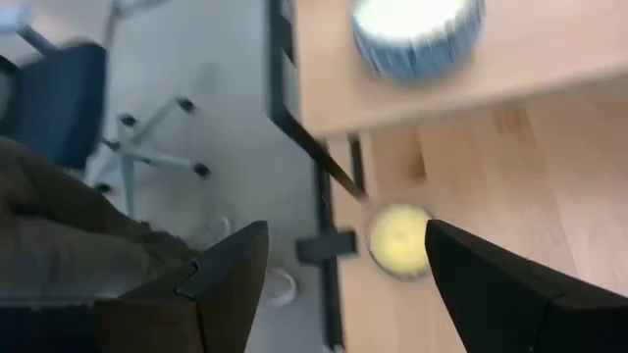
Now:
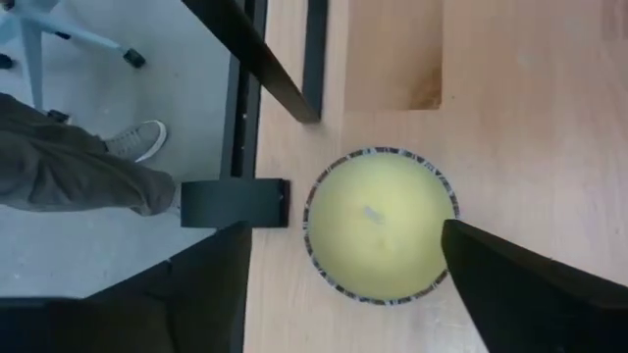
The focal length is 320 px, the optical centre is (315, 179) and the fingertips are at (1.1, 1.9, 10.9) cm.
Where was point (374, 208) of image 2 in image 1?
[400, 234]
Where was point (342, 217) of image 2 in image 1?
[385, 240]
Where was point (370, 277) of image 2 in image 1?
[405, 263]
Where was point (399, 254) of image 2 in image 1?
[416, 253]
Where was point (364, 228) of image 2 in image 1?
[398, 243]
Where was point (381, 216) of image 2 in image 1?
[403, 237]
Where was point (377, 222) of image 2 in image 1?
[403, 239]
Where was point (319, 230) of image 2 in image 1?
[376, 248]
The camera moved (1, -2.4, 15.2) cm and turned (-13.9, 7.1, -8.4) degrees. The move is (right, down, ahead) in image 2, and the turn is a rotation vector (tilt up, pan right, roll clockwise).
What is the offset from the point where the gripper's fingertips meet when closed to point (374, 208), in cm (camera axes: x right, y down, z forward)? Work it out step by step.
In image 1: (400, 234)
Lens distortion: small
Corrected for the turn = (400, 234) rotated by (13.9, -7.1, 8.4) degrees = (355, 164)
Shift in y = 164 − 208 = -44 px
Pixels from centre = 164 − 179 = -15 px
Depth = (focal length × move down − pixels from centre × move ahead) / shift = (320 × (-2.4) − (-15) × 15.2) / (-44) = (-768 − (-228)) / (-44) = -540 / (-44) = 12.3 cm
Right of the camera = (x − centre x) × depth / focal length = (374 − 315) × 12.3 / 320 = 2.3 cm
Down from the camera = (y − centre y) × depth / focal length = (208 − 179) × 12.3 / 320 = 1.1 cm
Offset = (right, down, depth) − fingertips = (2.3, 1.1, 12.3) − (1.1, 1.9, 10.9) = (1.2, -0.8, 1.4) cm
Is that point where the fingertips would close? no
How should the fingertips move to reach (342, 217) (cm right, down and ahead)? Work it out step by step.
In image 1: (385, 240)
Lens distortion: small
Corrected for the turn = (385, 240) rotated by (13.9, -7.1, 8.4) degrees = (340, 168)
Shift in y = 168 − 217 = -49 px
Pixels from centre = 168 − 179 = -11 px
Depth = (focal length × move down − pixels from centre × move ahead) / shift = (320 × (-2.4) − (-11) × 15.2) / (-49) = (-768 − (-167.2)) / (-49) = -600.8 / (-49) = 12.3 cm
Right of the camera = (x − centre x) × depth / focal length = (342 − 315) × 12.3 / 320 = 1.0 cm
Down from the camera = (y − centre y) × depth / focal length = (217 − 179) × 12.3 / 320 = 1.5 cm
Offset = (right, down, depth) − fingertips = (1.0, 1.5, 12.3) − (1.1, 1.9, 10.9) = (-0.1, -0.4, 1.4) cm
Is that point where the fingertips would close? maybe
